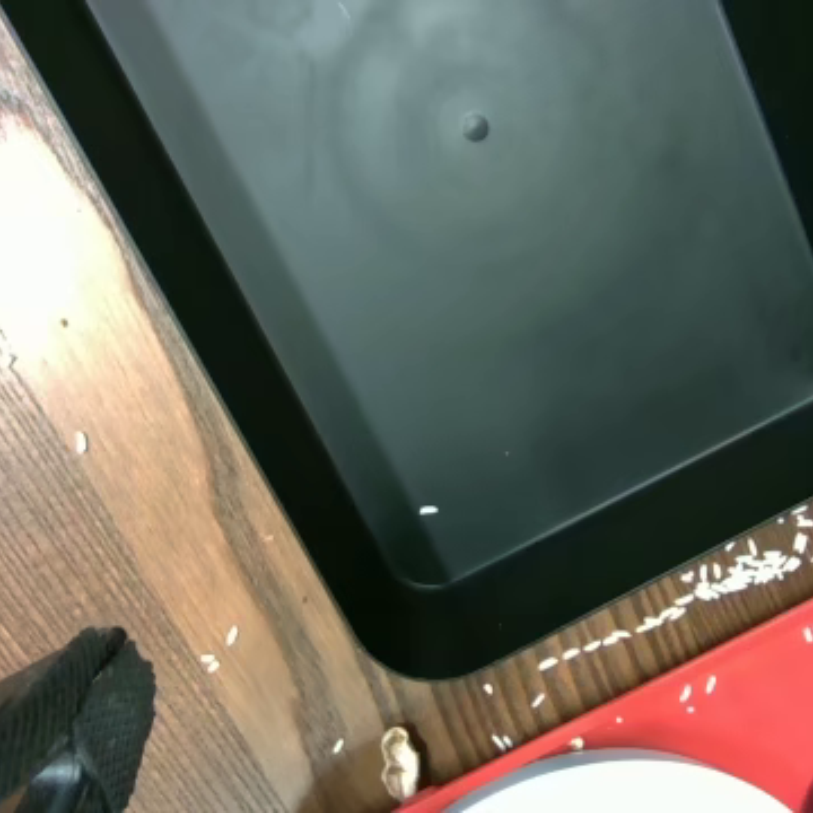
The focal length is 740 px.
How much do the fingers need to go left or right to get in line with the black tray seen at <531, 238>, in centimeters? Just about 1 cm right.
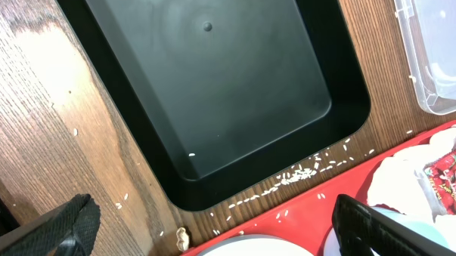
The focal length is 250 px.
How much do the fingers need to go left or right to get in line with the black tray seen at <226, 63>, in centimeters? Just about 1 cm right.
